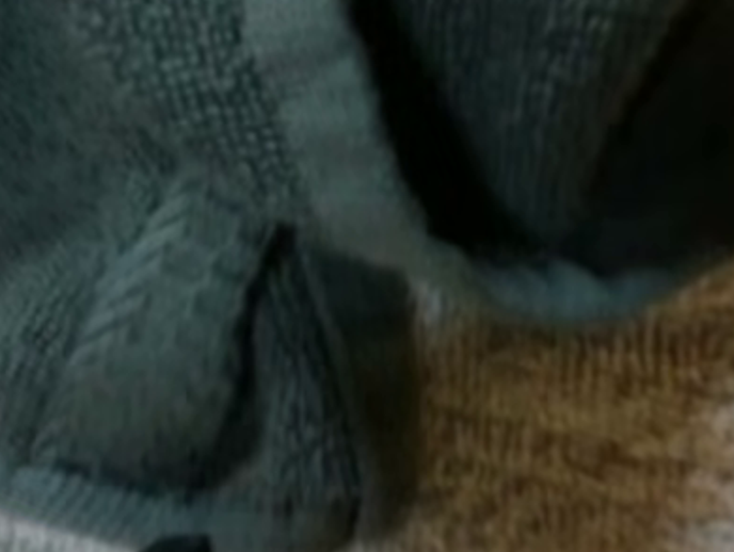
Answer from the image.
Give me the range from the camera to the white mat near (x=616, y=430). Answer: 16.3 centimetres
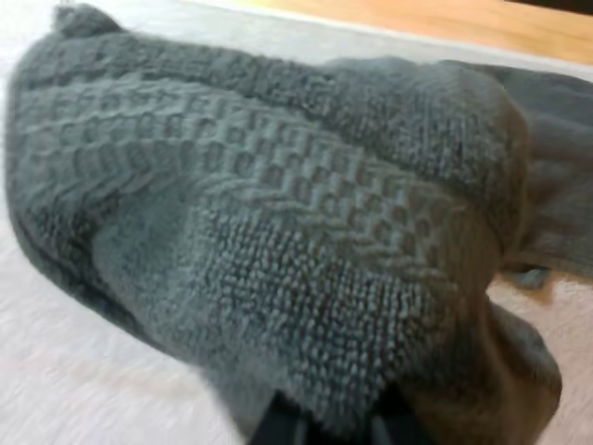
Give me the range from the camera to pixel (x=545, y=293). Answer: 36.3 centimetres
